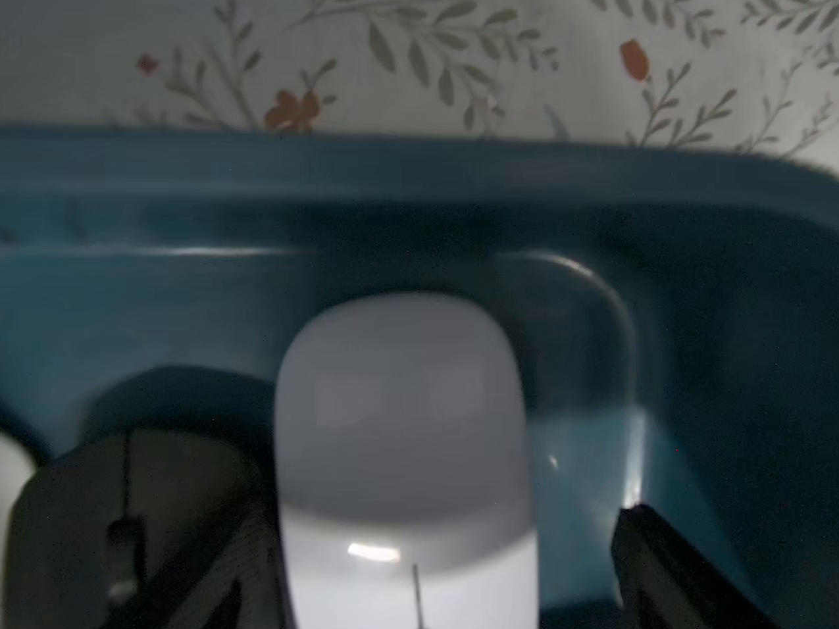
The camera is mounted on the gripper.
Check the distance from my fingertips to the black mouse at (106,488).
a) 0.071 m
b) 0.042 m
a
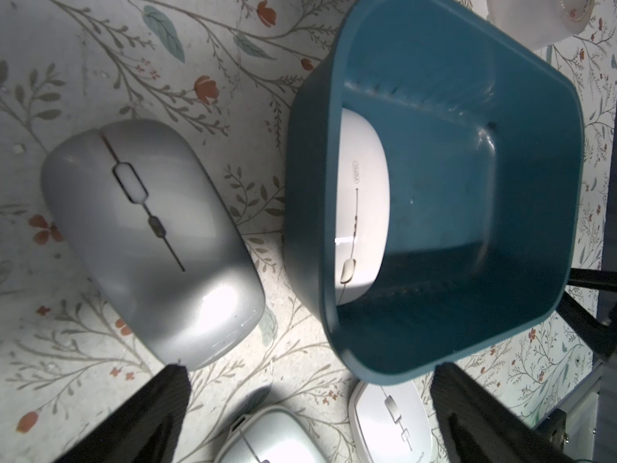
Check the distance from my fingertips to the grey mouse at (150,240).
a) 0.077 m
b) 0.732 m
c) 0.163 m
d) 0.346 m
a
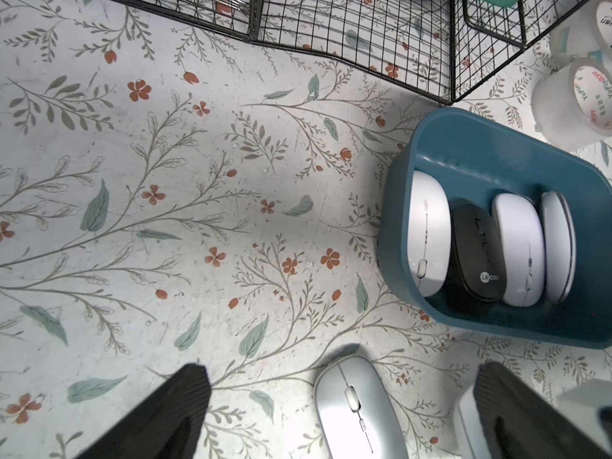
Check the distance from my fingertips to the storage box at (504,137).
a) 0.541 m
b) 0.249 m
b
